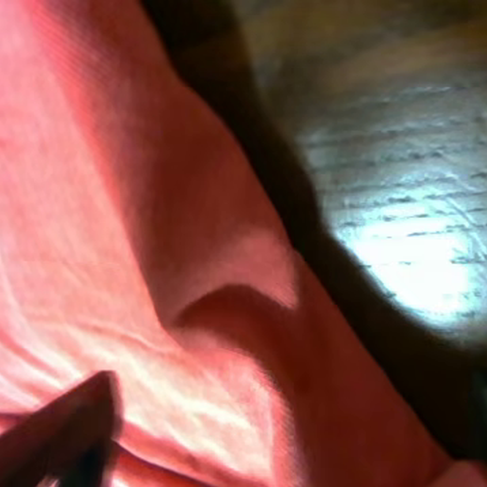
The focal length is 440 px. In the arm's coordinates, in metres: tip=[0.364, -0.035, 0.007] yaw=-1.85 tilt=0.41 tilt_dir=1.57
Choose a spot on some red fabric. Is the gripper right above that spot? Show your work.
Red fabric: pixel (74, 249)
Going straight down, the gripper lands at: (288, 405)
Error right in the picture ~ -0.074 m
Error up in the picture ~ 0.012 m
Picture right, in the arm's axes = (cos(yaw), sin(yaw)) = (cos(-1.85), sin(-1.85)) = (-0.276, -0.961)
Picture up, in the arm's axes = (-sin(yaw), cos(yaw)) = (0.961, -0.276)
Move = error right * picture right + error up * picture up = -0.074 * (-0.276, -0.961) + 0.012 * (0.961, -0.276) = (0.032, 0.068) m
New position = tip + move = (0.364, -0.035) + (0.032, 0.068) = (0.396, 0.033) m
Length of the move = sqrt(0.032**2 + 0.068**2) = 0.075 m
Lined up (within 0.02 m)? 0.075 >= 0.02, so no
